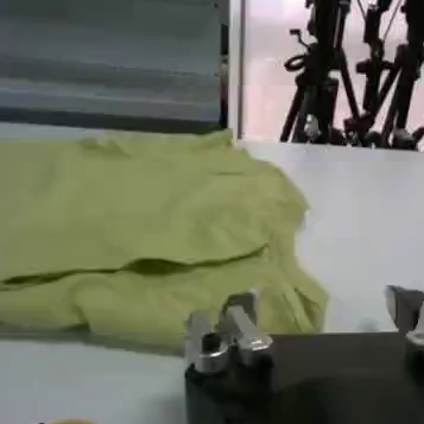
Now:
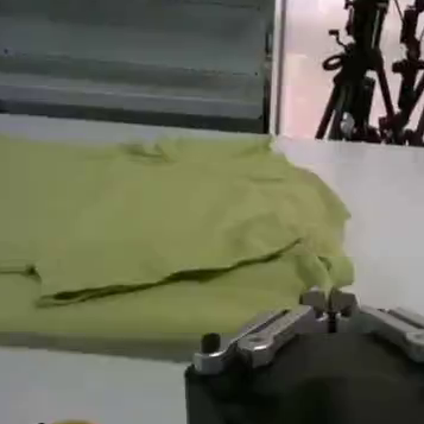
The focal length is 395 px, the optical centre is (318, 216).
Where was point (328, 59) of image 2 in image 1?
[290, 60]
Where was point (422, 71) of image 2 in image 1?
[386, 72]
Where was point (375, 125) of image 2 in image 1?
[340, 127]
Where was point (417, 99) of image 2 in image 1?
[382, 100]
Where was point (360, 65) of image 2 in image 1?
[323, 66]
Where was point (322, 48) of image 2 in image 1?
[283, 47]
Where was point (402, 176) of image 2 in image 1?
[367, 180]
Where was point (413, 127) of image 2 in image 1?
[379, 129]
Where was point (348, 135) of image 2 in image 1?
[312, 138]
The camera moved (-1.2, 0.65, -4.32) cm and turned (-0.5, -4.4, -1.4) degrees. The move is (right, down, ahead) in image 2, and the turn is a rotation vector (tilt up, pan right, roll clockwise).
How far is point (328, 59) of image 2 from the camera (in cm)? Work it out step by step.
Match in image 1: (290, 60)
Lens distortion: small
With the camera's turn undone = (290, 60) rotated by (0.5, 4.4, 1.4) degrees = (324, 56)
Parallax in x = 324 - 328 = -4 px, too small to triangulate
Estimated depth ≈ 125.6 cm
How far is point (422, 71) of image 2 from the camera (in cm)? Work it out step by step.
Match in image 1: (386, 72)
Lens distortion: small
With the camera's turn undone = (386, 72) rotated by (0.5, 4.4, 1.4) degrees = (422, 68)
Parallax in y = 68 - 71 = -3 px, too small to triangulate
Estimated depth ≈ 112.6 cm
